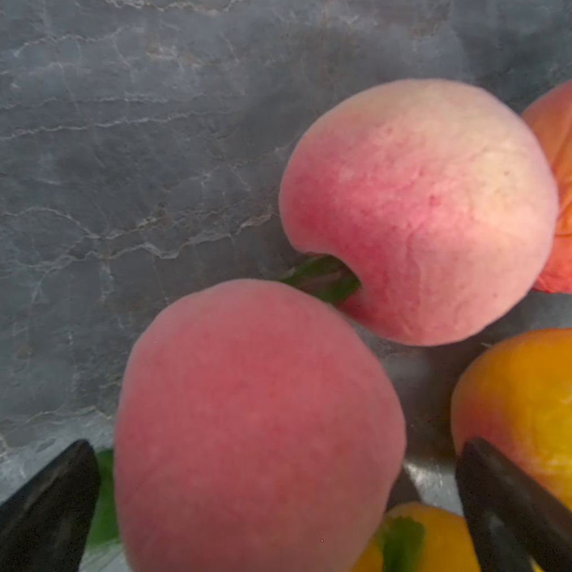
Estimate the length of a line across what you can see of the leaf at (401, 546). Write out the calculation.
Real span ~ 1.2 cm
Opposite edges: (380, 546), (422, 546)
Span in pixels = 422 - 380 = 42 px
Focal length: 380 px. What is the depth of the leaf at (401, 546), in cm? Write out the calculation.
Depth = focal length * real span / span in pixels = 380 * 1.2 / 42 = 10.9 cm
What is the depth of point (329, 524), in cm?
7.2
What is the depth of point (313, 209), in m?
0.099
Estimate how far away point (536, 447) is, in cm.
10.7
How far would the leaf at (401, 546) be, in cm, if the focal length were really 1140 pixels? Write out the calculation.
Depth = focal length * real span / span in pixels = 1140 * 1.2 / 42 = 32.6 cm
